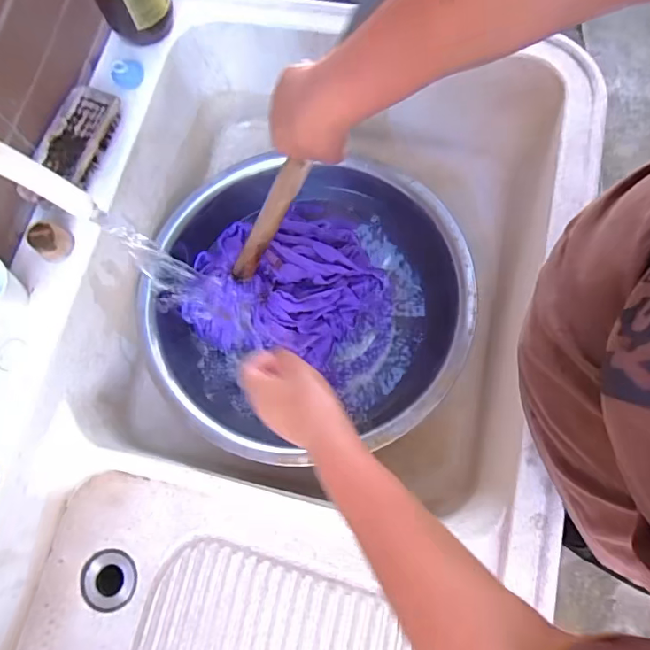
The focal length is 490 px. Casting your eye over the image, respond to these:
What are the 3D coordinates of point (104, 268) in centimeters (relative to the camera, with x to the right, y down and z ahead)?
(-25.4, -6.5, 56.9)

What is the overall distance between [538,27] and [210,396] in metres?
0.529

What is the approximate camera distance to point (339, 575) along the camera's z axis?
0.495 m

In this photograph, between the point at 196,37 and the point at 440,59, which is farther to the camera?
the point at 196,37

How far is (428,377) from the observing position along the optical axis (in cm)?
66.6

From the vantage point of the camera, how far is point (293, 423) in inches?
15.44

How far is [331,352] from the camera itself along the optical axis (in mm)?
677

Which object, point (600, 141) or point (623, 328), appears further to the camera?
point (600, 141)

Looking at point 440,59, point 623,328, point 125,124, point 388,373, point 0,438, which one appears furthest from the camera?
point 388,373

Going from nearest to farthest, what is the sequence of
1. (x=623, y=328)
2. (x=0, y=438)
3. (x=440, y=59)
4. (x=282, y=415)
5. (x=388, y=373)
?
(x=623, y=328) < (x=440, y=59) < (x=282, y=415) < (x=0, y=438) < (x=388, y=373)

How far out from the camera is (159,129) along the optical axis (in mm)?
623

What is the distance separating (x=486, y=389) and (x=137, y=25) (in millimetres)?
633

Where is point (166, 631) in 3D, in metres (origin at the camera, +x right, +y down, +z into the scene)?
(-0.169, 0.328, 0.526)

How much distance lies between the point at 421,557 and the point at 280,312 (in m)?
0.386

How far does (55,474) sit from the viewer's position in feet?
1.729

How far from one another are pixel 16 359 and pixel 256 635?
1.227 ft

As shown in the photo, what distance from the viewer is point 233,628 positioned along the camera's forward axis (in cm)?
50.6

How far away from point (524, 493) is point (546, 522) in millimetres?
29

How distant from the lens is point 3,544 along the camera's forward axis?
1.603ft

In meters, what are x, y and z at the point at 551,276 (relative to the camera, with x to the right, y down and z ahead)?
(0.162, -0.035, 0.352)

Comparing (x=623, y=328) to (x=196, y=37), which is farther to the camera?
(x=196, y=37)

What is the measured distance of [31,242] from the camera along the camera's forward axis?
1.671 ft

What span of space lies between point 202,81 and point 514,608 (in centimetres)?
68.4
